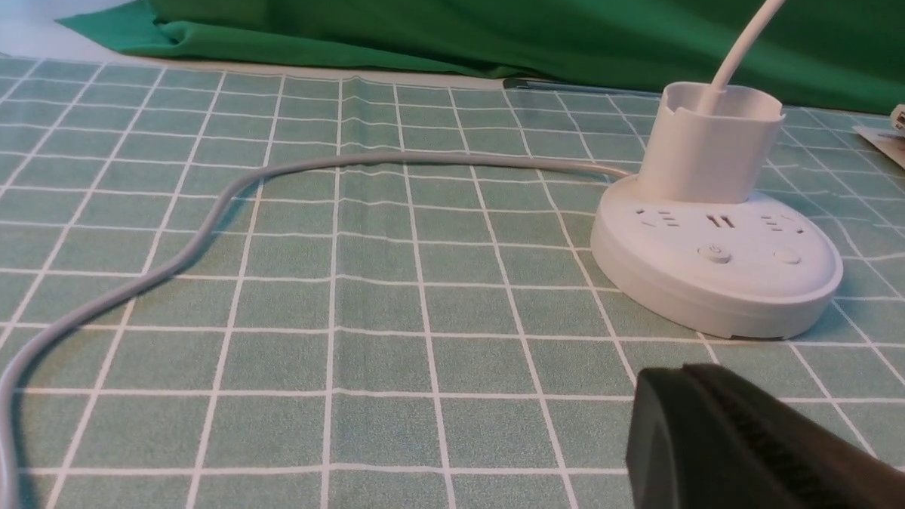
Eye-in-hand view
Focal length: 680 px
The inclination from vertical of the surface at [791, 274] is 80°.
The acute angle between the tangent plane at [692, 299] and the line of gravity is 3°.
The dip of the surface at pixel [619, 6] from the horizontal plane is 61°.
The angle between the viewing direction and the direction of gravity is 54°.
